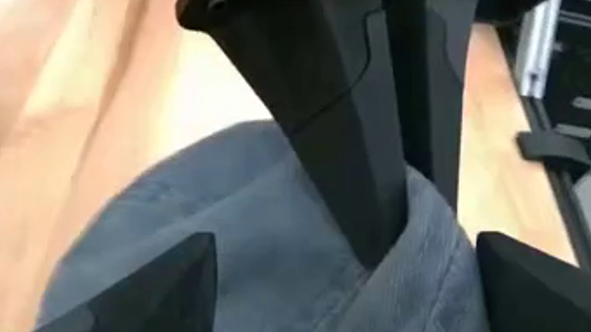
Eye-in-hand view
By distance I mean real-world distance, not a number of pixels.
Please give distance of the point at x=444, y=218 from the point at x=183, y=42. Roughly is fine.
0.37 metres
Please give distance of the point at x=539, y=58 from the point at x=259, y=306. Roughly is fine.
0.46 metres
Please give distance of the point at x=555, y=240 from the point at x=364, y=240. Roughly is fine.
0.33 metres
